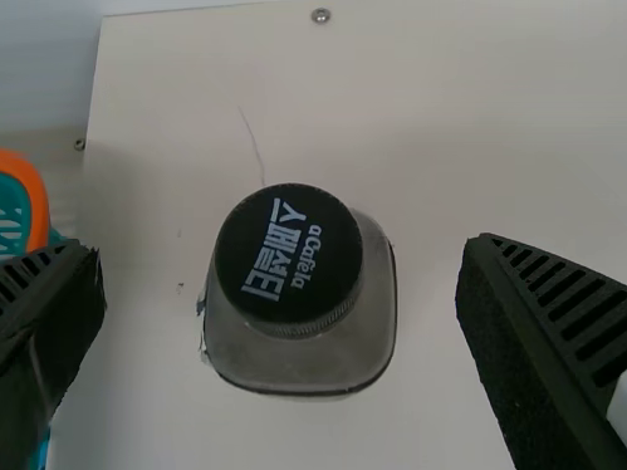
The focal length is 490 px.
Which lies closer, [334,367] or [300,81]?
[334,367]

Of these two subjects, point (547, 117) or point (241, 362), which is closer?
point (241, 362)

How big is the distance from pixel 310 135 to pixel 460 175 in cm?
10.2

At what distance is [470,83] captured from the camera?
337 mm

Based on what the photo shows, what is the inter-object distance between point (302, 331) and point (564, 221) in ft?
0.781

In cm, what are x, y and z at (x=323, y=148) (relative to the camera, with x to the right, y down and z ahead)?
(0.7, -5.7, 32.4)

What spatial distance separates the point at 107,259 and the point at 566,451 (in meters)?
0.287

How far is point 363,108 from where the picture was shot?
0.333 m

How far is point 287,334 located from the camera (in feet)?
0.428

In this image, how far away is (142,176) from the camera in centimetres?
32.3

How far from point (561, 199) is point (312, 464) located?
0.216 meters

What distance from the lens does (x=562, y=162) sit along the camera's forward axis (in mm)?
315

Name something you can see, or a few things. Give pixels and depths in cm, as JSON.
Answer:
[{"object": "coffee bottle", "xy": [289, 256], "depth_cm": 12.5}]

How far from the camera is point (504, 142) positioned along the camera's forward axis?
32.1 cm

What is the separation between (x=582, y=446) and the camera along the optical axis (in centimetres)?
6.5

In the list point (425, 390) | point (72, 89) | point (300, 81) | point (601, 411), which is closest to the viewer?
point (601, 411)

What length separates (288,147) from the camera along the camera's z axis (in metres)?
0.326

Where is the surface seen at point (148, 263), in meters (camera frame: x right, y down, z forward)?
(-0.102, 0.017, 0.303)
